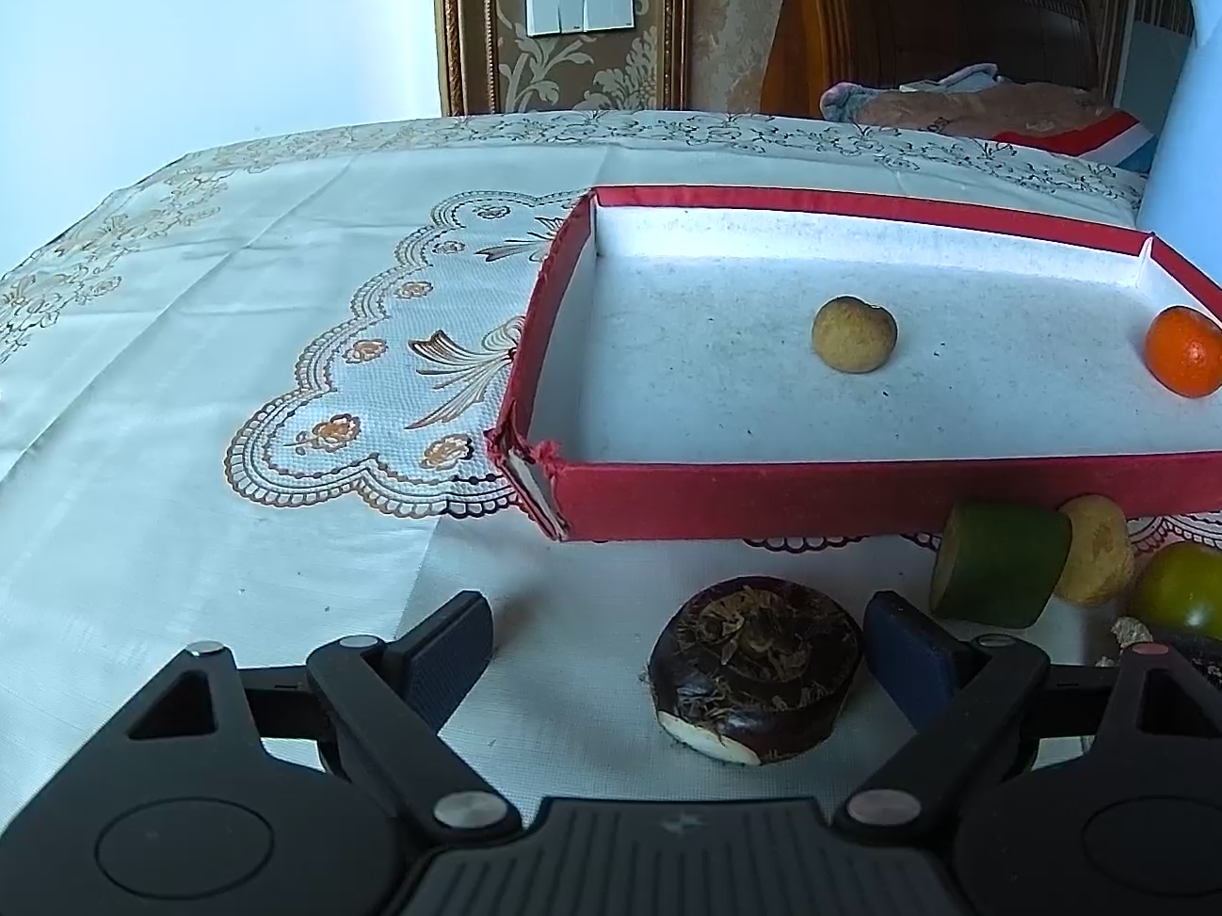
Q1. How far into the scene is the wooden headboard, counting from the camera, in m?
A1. 1.162 metres.

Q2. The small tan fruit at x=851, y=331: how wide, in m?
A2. 0.030 metres.

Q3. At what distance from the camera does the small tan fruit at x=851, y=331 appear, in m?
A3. 0.240 metres.

